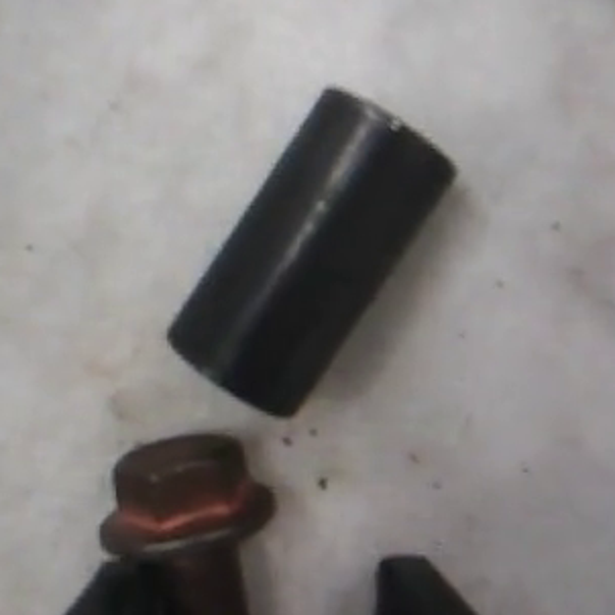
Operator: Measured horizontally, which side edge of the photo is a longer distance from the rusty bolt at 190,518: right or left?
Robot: right
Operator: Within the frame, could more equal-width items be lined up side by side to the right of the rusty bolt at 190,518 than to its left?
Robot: yes
